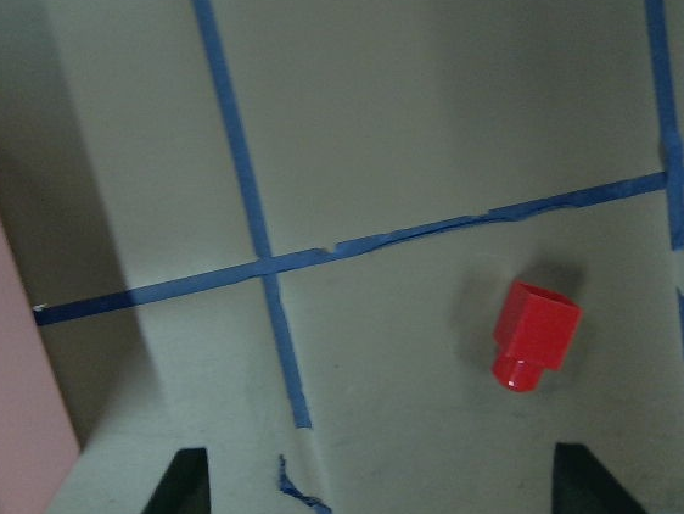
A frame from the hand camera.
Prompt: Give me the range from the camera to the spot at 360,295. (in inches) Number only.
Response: 13.1

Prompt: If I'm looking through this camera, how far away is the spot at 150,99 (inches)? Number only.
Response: 12.2

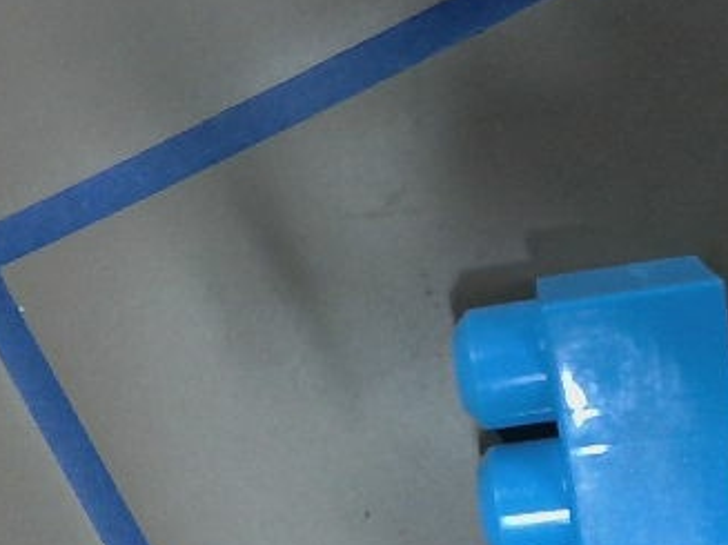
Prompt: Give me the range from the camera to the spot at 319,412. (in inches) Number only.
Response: 9.2

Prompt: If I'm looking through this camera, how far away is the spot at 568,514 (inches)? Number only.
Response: 8.0

